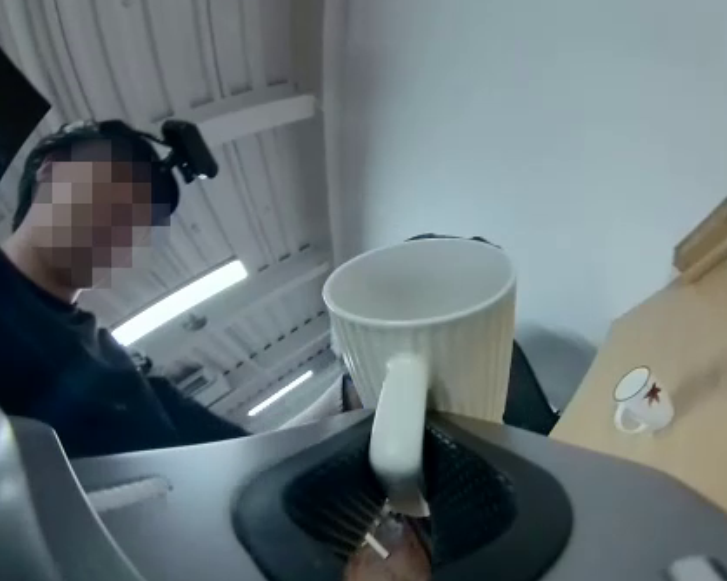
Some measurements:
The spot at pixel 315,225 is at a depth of 261 centimeters.
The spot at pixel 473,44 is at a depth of 63 centimeters.
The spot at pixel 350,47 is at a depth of 107 centimeters.
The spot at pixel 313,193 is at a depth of 220 centimeters.
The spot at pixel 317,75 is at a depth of 126 centimeters.
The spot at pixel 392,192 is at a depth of 147 centimeters.
